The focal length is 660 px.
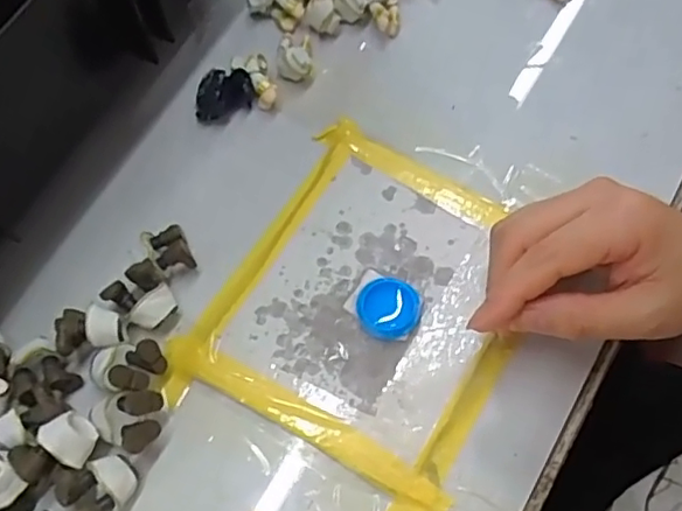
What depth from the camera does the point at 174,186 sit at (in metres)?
0.36

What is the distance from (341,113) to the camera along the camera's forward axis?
36.2 cm

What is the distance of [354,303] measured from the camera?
312 millimetres

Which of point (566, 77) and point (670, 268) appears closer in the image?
point (670, 268)

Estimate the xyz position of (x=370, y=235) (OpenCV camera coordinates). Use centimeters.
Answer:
(1.6, -1.0, 33.1)

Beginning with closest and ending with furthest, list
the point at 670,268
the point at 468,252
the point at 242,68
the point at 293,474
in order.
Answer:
the point at 670,268 < the point at 293,474 < the point at 468,252 < the point at 242,68

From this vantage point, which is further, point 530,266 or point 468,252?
point 468,252

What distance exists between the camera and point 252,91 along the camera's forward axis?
1.181ft

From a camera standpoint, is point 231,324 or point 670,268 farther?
point 231,324

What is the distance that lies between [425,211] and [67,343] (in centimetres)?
17.7

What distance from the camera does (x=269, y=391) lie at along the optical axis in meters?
0.30

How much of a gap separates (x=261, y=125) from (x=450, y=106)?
103mm

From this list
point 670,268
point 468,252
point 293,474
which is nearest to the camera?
point 670,268

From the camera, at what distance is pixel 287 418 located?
0.29m

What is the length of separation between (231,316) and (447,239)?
0.365 feet

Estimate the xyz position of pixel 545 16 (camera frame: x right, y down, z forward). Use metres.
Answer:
(0.121, -0.140, 0.392)

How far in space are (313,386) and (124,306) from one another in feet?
0.31

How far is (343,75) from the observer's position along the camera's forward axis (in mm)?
377

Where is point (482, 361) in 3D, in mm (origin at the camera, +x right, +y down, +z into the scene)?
(66, 49, 299)

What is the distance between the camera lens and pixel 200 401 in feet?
0.99

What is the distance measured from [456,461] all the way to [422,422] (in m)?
0.02

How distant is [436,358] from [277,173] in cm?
13.1

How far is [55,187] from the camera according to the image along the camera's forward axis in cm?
36.5
